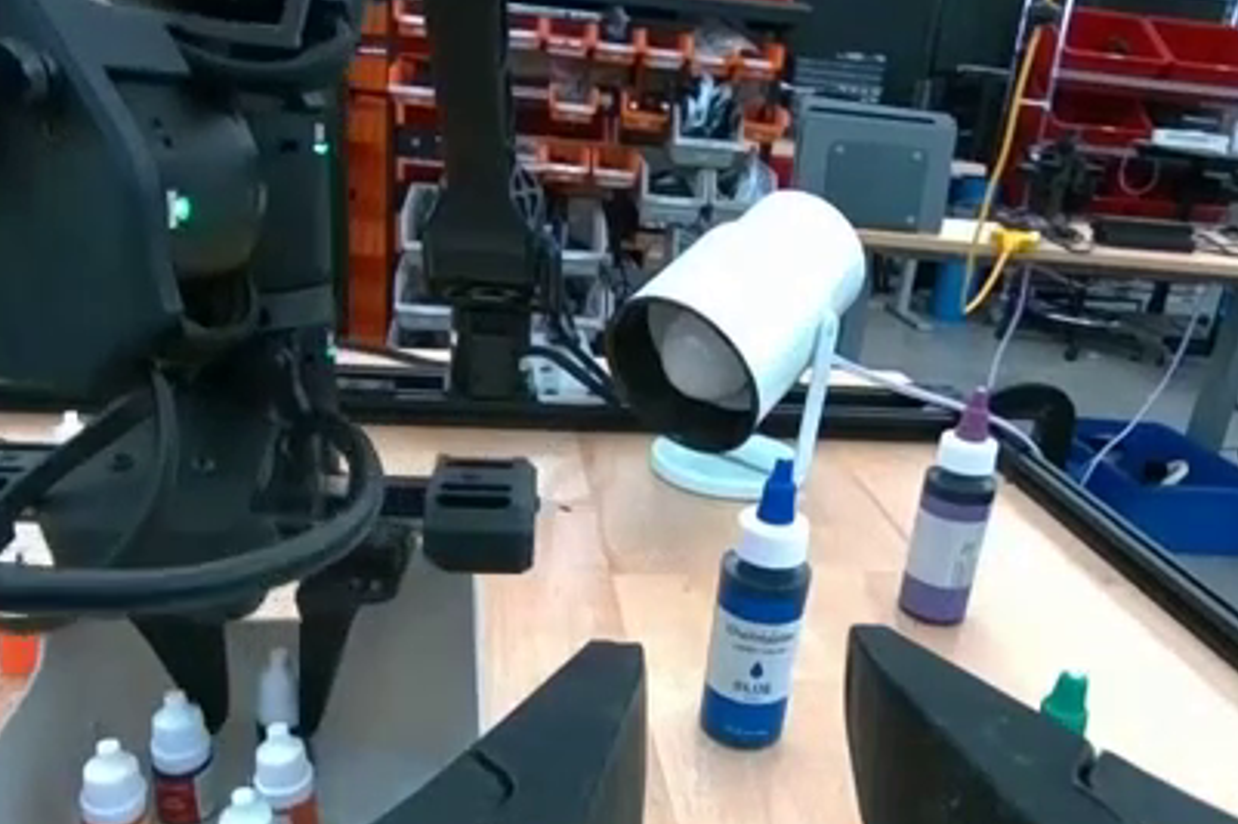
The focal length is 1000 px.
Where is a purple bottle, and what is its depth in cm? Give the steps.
Pixel: (952, 520)
Endpoints: (926, 623), (984, 389)
Apparent size = sqrt((984 - 926)**2 + (623 - 389)**2) = 241 px
True size ~ 11.4 cm
Depth = focal length * true size / apparent size = 1000 * 11.4 / 241 = 47.3 cm
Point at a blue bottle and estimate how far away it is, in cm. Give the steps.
Pixel: (745, 649)
Endpoints: (716, 596), (805, 609)
Apparent size = sqrt((805 - 716)**2 + (609 - 596)**2) = 90 px
True size ~ 3.3 cm
Depth = focal length * true size / apparent size = 1000 * 3.3 / 90 = 36.7 cm
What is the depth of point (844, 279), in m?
0.58
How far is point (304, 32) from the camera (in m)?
0.23
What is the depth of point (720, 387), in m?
0.57
